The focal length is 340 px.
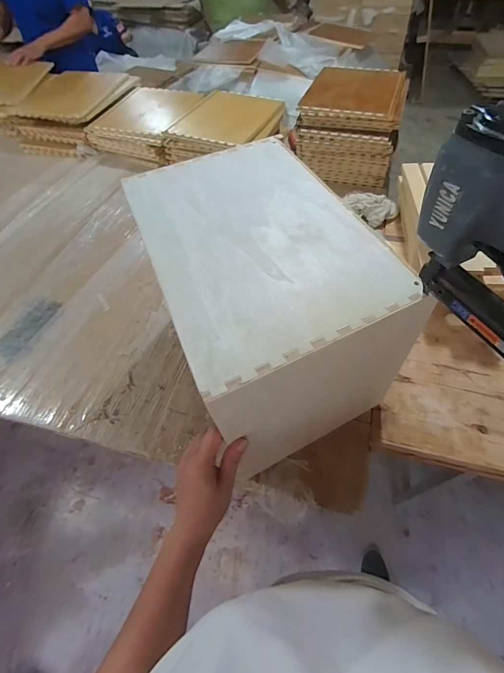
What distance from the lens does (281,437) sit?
1.668ft

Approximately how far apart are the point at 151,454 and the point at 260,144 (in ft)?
1.851

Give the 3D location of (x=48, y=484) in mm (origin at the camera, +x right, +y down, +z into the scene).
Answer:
(-731, 521, 1370)

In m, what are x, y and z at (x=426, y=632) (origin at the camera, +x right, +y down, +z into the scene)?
(0.126, 0.207, 0.257)

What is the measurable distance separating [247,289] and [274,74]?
1.668 m

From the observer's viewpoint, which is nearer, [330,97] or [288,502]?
[288,502]

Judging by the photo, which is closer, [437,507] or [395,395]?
[395,395]

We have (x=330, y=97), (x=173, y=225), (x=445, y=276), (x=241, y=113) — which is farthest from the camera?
(x=241, y=113)

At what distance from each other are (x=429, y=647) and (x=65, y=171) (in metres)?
1.381

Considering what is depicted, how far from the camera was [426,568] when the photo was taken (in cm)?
115.3

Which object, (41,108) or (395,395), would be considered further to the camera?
(41,108)

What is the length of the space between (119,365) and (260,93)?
4.990 ft

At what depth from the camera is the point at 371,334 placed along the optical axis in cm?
34.3

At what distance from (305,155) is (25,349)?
2.872ft

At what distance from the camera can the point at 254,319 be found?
1.155 ft

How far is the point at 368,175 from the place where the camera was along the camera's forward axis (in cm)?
92.5

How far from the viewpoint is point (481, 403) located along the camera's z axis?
610 millimetres

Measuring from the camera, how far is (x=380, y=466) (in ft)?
4.118

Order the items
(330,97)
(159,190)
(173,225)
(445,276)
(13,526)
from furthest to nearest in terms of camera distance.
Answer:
(13,526) → (330,97) → (159,190) → (173,225) → (445,276)

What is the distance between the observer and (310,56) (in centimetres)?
143.7

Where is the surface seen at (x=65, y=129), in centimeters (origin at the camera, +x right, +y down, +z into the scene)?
(-66.1, -75.0, 117.6)

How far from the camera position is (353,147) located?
2.887 feet

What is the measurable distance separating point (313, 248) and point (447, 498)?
1235 millimetres
